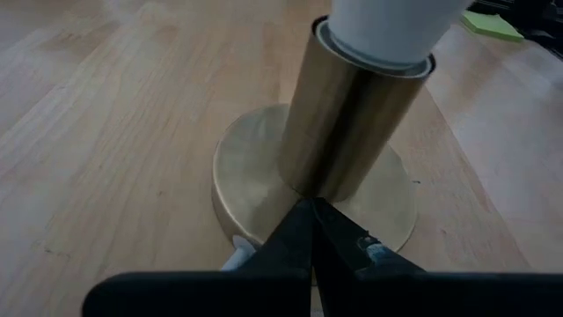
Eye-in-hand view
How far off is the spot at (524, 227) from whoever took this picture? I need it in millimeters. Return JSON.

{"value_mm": 172}

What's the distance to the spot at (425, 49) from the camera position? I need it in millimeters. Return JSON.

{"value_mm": 84}

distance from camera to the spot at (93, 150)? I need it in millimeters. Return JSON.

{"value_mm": 141}

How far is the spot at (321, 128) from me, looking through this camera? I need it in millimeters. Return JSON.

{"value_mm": 99}

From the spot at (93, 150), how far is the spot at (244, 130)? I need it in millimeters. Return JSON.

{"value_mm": 76}

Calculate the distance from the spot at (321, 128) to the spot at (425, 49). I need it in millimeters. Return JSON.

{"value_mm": 39}

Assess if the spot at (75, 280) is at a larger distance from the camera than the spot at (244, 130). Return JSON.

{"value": false}

